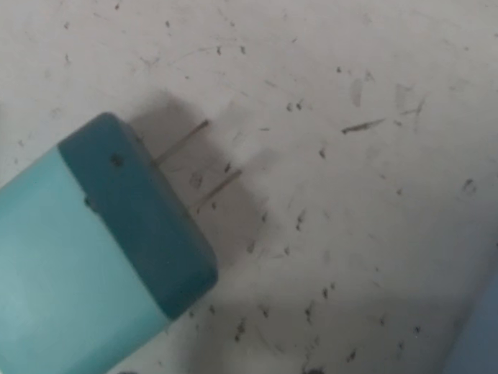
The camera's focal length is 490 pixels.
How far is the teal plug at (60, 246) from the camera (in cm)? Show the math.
Physical span ≈ 4.0 cm
Opposite edges: (11, 180), (137, 349)
Span in pixels = √((137 - 11)² + (349 - 180)²) = 211 px
Distance = focal length · physical span / span in pixels = 490 · 4.0 / 211 = 9.3 cm
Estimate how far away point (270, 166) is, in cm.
12.5
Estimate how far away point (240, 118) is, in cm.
12.6
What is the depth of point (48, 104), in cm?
12.3
